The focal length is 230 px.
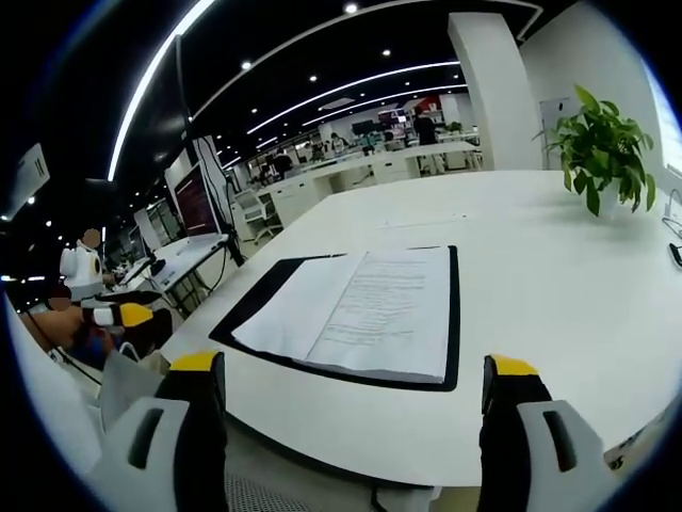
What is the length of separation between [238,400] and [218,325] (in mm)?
237

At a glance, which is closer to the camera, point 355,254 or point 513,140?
point 355,254

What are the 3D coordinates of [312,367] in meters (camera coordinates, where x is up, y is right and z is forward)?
(-0.149, -0.052, 0.288)

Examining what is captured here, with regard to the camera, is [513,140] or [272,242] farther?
[513,140]

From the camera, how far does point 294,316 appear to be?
393 millimetres

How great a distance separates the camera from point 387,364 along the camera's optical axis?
24.7cm

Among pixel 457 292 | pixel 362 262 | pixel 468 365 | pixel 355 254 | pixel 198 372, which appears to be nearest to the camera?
pixel 198 372

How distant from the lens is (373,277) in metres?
0.418

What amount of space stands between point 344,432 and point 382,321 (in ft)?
0.545

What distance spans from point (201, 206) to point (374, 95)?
22.035 ft

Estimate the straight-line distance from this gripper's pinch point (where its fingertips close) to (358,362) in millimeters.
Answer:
152

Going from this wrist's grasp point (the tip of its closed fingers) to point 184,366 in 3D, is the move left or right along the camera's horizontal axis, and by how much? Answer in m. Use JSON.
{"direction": "left", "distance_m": 0.077}

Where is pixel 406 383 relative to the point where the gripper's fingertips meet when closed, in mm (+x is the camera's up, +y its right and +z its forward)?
(-80, 62, 103)

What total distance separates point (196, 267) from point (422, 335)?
0.588 metres

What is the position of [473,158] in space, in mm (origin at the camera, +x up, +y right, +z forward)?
(2189, 2634, 3918)

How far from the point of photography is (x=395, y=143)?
3.793 m

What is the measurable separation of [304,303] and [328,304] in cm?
5.6

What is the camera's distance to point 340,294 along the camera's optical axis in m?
0.404

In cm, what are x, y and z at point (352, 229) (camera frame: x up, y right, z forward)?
(9.7, 0.7, 69.2)

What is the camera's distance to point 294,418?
0.220m

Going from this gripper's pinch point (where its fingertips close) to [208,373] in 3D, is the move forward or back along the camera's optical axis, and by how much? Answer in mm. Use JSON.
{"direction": "back", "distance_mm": 54}

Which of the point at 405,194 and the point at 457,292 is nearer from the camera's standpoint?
the point at 457,292

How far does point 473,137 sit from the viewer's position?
4.004 metres

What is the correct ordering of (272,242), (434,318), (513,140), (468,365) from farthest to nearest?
(513,140)
(272,242)
(434,318)
(468,365)

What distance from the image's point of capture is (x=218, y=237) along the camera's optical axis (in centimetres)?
59.0

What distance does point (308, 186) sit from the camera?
2.694 m

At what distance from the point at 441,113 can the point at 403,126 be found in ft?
7.170
